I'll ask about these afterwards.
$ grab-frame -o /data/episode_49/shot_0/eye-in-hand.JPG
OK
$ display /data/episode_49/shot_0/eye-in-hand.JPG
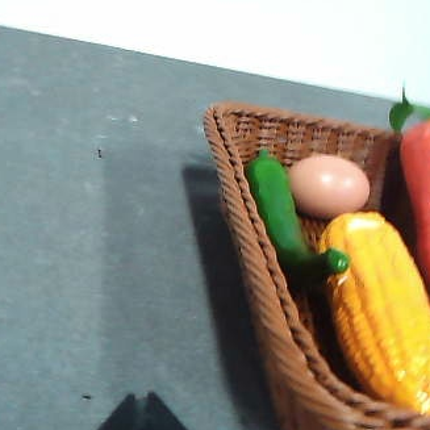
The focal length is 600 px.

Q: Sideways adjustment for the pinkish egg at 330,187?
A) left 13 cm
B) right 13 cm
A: B
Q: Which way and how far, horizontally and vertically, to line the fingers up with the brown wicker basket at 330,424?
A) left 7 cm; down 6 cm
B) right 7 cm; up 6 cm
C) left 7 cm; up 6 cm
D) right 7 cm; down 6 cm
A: D
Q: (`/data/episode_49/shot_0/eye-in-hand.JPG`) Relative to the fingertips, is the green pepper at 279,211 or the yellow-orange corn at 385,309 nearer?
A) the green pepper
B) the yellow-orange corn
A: B
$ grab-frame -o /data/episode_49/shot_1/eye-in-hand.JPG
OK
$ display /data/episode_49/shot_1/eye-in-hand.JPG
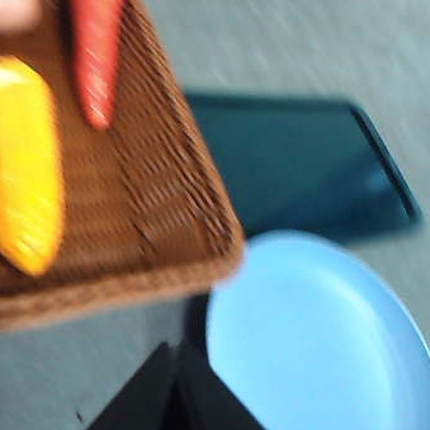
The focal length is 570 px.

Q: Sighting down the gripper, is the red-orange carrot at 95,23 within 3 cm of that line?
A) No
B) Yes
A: A
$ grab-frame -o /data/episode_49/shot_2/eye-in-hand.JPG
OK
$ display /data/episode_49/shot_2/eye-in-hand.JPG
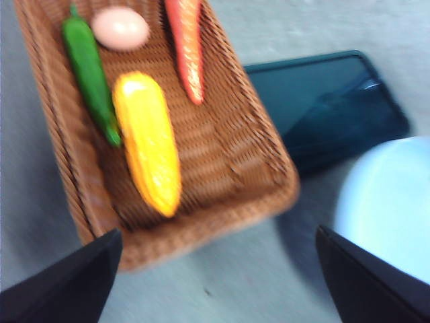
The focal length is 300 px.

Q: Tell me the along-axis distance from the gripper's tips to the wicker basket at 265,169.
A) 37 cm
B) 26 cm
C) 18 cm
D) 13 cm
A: C
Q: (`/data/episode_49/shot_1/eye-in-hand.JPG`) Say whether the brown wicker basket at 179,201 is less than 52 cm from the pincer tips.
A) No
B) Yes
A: B
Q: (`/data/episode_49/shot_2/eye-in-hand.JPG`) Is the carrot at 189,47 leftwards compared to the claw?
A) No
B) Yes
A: B
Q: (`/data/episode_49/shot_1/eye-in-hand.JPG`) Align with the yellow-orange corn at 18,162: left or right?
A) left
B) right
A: A
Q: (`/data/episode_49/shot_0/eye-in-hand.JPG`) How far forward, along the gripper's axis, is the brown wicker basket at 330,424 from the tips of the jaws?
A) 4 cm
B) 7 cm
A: B
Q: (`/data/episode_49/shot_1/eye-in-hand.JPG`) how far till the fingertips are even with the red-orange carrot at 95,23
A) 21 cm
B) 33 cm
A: B
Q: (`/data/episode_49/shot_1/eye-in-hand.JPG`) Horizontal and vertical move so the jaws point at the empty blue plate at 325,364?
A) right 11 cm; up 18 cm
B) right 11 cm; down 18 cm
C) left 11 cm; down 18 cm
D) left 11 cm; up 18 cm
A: B
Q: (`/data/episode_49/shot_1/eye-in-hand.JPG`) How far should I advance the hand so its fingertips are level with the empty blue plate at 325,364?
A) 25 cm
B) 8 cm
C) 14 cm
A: A
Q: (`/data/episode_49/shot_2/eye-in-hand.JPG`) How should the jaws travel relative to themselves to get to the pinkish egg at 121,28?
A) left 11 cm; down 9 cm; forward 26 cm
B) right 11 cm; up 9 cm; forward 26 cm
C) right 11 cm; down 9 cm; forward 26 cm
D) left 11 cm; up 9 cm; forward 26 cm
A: D
